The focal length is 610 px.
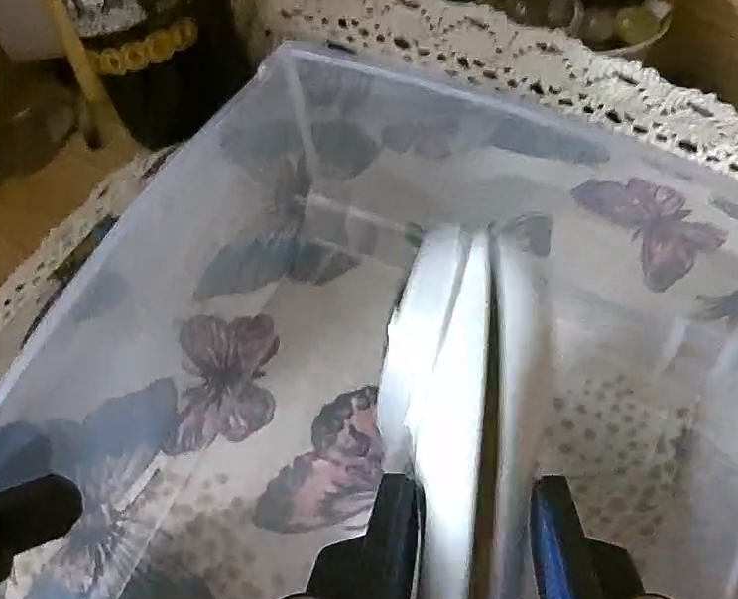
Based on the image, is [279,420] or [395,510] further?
[279,420]

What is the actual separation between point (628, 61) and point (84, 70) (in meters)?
0.288

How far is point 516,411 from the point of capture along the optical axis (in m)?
0.109

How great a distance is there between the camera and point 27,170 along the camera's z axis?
12.32 inches

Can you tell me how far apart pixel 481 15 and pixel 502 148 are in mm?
98

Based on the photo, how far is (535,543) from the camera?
0.096 m

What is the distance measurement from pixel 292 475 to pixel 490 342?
0.304ft

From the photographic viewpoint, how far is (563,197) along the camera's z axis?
0.161m

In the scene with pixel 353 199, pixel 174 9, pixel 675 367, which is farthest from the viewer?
pixel 174 9

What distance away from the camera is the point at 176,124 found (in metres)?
0.276

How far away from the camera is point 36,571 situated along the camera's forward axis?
0.560ft

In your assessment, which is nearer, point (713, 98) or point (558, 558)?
point (558, 558)

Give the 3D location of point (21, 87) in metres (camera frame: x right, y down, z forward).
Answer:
(-0.241, -0.145, 0.351)

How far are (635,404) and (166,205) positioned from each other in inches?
5.88

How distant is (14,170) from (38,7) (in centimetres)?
10.0

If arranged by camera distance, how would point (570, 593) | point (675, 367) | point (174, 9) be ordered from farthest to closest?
point (174, 9)
point (675, 367)
point (570, 593)

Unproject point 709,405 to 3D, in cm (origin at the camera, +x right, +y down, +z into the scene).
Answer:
(10.0, 3.0, 15.9)

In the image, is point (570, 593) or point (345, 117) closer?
point (570, 593)

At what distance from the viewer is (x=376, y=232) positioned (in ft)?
0.719

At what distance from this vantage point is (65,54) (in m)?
0.338

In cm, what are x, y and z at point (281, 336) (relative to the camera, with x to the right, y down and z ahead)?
(-3.0, 1.2, 20.8)

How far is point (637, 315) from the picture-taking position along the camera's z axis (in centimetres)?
18.3

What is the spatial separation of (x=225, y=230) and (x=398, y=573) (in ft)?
0.408
